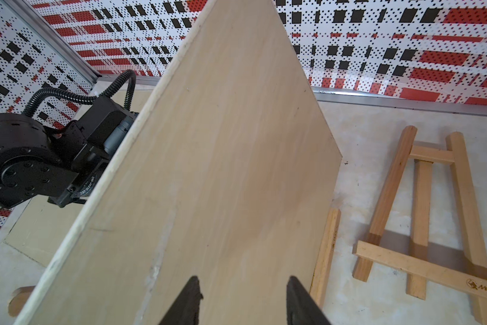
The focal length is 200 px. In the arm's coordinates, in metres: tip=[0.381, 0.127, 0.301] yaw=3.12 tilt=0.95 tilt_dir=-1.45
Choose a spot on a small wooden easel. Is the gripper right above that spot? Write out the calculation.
Small wooden easel: at (457, 281)
Spot straight below the gripper: (263, 288)
Offset right in the image ≈ 0.246 m
Offset up in the image ≈ 0.007 m
Image right, in the arm's axes = (cos(yaw), sin(yaw)) = (cos(3.12), sin(3.12)) = (-1.000, 0.022)
Image up, in the arm's axes = (-sin(yaw), cos(yaw)) = (-0.022, -1.000)
Move = offset right × image right + offset up × image up = 0.246 × (-1.000, 0.022) + 0.007 × (-0.022, -1.000) = (-0.246, -0.002) m
Goal = tip + move = (0.381, 0.127) + (-0.246, -0.002) = (0.135, 0.125) m
Length of the move = √((-0.246)² + (-0.002)²) = 0.246 m
Lined up (within 0.02 m)? 0.246 ≥ 0.02, so no
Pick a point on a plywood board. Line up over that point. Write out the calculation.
Plywood board: at (209, 202)
Spot straight below the gripper: (263, 288)
Offset right in the image ≈ -0.030 m
Offset up in the image ≈ 0.053 m
Image right, in the arm's axes = (cos(yaw), sin(yaw)) = (cos(3.12), sin(3.12)) = (-1.000, 0.022)
Image up, in the arm's axes = (-sin(yaw), cos(yaw)) = (-0.022, -1.000)
Move = offset right × image right + offset up × image up = -0.030 × (-1.000, 0.022) + 0.053 × (-0.022, -1.000) = (0.029, -0.054) m
Goal = tip + move = (0.381, 0.127) + (0.029, -0.054) = (0.410, 0.073) m
Length of the move = √(0.029² + (-0.054)²) = 0.061 m
Lined up before moving (within 0.02 m)? 0.061 ≥ 0.02, so no
